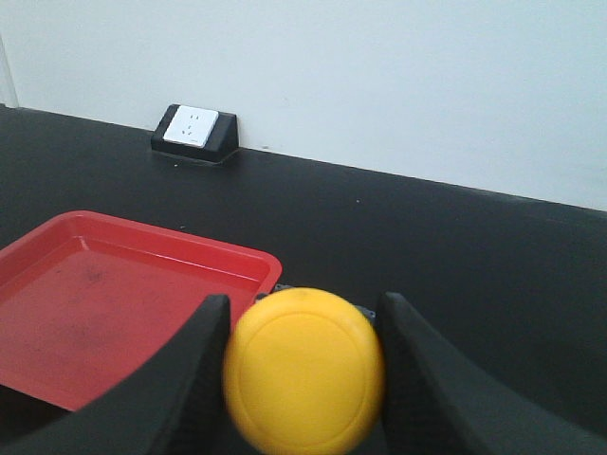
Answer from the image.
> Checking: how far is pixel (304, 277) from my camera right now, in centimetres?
60.5
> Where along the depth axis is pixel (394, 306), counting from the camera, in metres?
0.108
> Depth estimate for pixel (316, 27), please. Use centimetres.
80.1
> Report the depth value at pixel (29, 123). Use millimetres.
1029
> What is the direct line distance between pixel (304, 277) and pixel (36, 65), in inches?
33.2
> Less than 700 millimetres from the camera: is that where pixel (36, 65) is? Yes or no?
no
